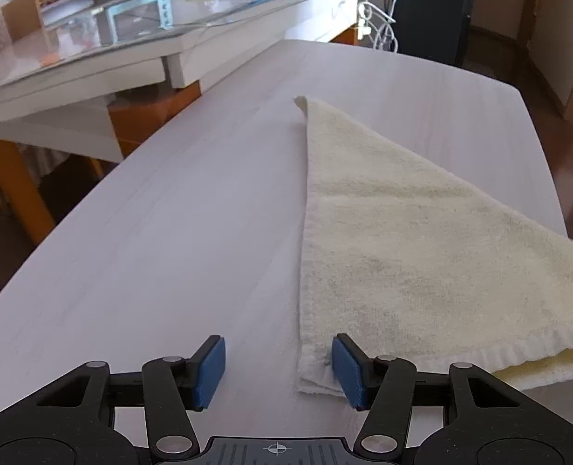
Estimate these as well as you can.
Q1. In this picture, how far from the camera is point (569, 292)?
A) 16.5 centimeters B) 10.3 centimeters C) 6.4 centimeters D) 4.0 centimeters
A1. A)

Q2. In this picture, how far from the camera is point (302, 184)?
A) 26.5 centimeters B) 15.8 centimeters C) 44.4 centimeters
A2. A)

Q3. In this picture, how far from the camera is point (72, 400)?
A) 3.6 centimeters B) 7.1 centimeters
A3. B)

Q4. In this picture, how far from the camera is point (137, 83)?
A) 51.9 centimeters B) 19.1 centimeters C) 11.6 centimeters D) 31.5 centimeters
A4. D)

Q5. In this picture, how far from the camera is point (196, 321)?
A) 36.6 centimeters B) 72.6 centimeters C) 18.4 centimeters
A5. C)

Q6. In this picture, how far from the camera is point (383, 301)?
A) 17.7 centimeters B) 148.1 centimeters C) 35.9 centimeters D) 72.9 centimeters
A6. A)

